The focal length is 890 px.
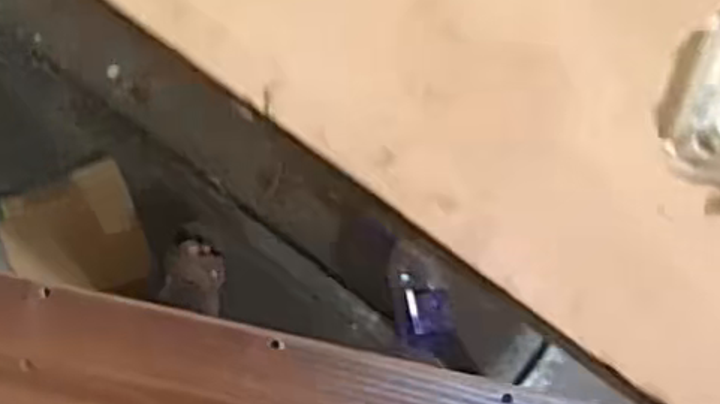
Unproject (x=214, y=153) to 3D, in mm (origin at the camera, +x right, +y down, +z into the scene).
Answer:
(-255, -85, 1549)

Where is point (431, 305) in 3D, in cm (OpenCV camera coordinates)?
(11.0, 17.2, 149.5)

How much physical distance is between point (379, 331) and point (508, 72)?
865 millimetres

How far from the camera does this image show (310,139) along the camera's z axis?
0.676m

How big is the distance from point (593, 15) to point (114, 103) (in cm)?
100.6

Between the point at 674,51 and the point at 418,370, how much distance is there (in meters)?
0.371

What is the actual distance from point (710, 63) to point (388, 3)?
0.762 feet

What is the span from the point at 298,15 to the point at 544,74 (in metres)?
0.189

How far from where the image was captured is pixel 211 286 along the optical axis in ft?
4.826

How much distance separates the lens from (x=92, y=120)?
155.0 cm

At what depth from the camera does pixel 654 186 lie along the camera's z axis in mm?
717

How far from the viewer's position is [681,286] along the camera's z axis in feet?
2.336

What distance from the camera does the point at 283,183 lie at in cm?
153.7

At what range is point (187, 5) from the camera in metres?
0.676

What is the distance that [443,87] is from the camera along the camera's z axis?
708mm

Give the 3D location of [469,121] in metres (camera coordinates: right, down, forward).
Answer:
(0.077, -0.058, 0.706)

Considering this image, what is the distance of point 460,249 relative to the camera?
670mm
